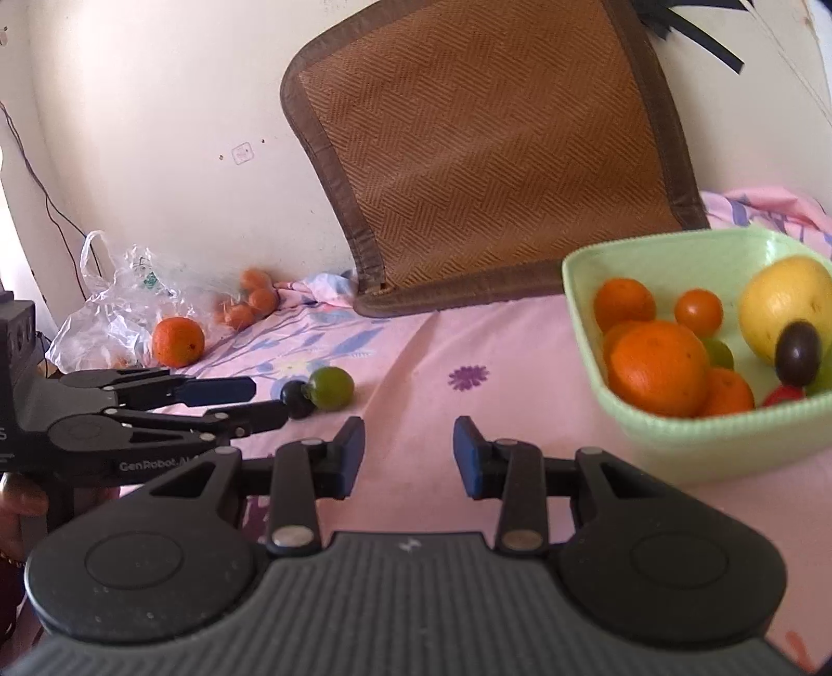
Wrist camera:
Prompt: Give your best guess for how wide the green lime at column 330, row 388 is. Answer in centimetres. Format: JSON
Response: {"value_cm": 3.1}

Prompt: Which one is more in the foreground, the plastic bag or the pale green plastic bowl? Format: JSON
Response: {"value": "pale green plastic bowl"}

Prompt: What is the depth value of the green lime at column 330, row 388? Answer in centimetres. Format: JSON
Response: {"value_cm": 23.8}

